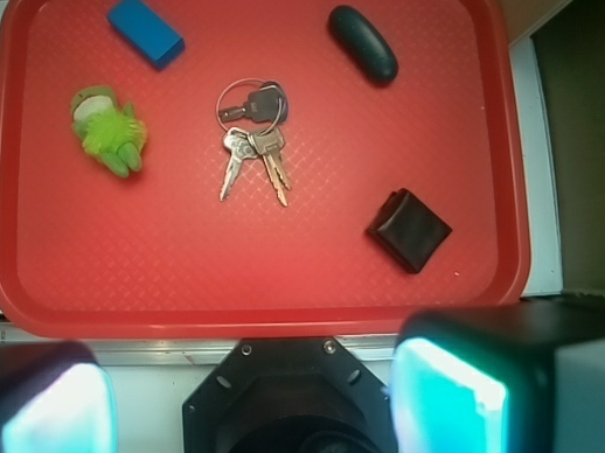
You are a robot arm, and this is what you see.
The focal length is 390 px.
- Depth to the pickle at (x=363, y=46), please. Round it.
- Approx. 0.30 m
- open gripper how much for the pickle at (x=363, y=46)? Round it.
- Approx. 0.03 m
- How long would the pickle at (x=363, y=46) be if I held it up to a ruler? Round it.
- Approx. 0.07 m
